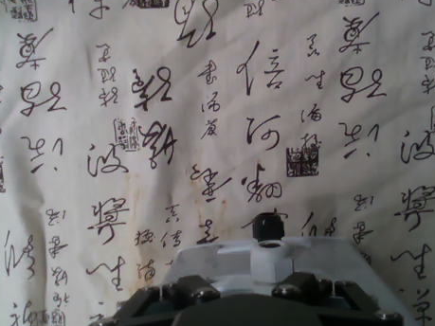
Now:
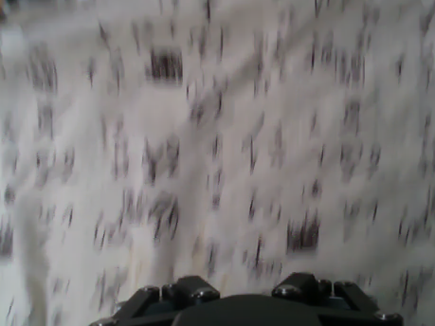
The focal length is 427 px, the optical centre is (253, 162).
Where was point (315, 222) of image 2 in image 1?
[314, 145]
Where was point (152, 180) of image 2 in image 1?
[144, 108]
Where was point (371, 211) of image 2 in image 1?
[373, 133]
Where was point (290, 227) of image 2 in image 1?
[289, 151]
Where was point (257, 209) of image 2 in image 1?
[254, 135]
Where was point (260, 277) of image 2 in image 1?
[260, 200]
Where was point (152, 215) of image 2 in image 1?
[146, 144]
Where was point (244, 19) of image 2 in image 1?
out of view
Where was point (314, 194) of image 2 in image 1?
[313, 119]
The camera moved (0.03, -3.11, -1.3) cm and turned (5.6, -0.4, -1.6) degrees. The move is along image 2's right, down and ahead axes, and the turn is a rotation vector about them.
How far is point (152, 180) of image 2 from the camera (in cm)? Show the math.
Match in image 1: (144, 108)
Lens distortion: small
With the camera's turn undone = (144, 108) rotated by (-5.6, 0.4, 1.6) degrees = (149, 147)
Disparity in y = 147 - 180 = -33 px
Pixels from centre = 147 - 162 = -15 px
Depth = (focal length * move down - pixels from centre * move ahead) / disparity = (427 * (-3.11) - (-15) * (-1.3)) / (-33) = (-1327.97 - 19.5) / (-33) = -1347.47 / (-33) = 40.8 cm
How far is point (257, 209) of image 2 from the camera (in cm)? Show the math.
Match in image 1: (254, 135)
Lens distortion: small
With the camera's turn undone = (254, 135) rotated by (-5.6, 0.4, 1.6) degrees = (257, 177)
Disparity in y = 177 - 209 = -32 px
Pixels from centre = 177 - 162 = 15 px
Depth = (focal length * move down - pixels from centre * move ahead) / disparity = (427 * (-3.11) - 15 * (-1.3)) / (-32) = (-1327.97 - (-19.5)) / (-32) = -1308.47 / (-32) = 40.9 cm
